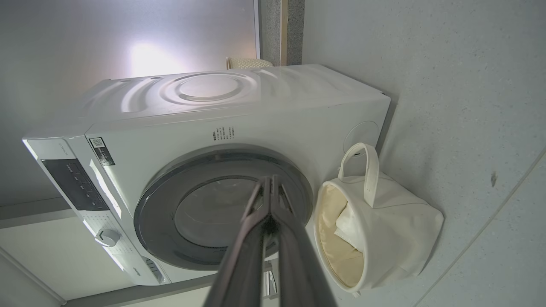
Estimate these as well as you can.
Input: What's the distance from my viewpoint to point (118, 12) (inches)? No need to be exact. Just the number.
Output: 38
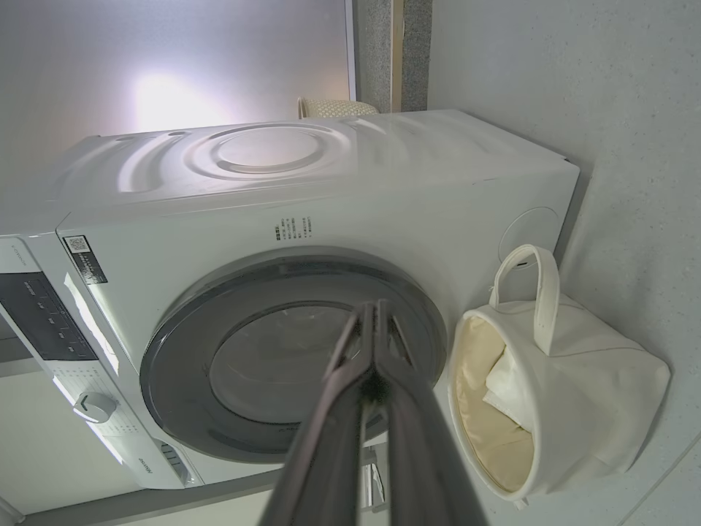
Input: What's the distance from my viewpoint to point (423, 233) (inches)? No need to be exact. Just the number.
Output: 20
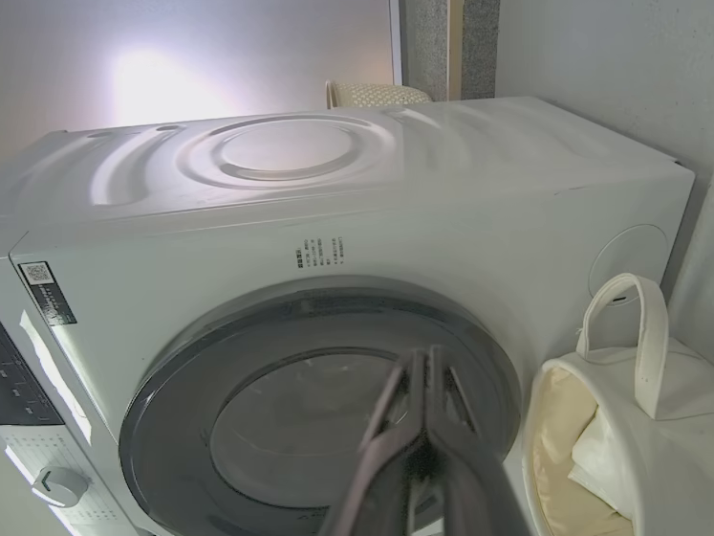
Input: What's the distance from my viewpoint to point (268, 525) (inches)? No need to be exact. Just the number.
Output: 26
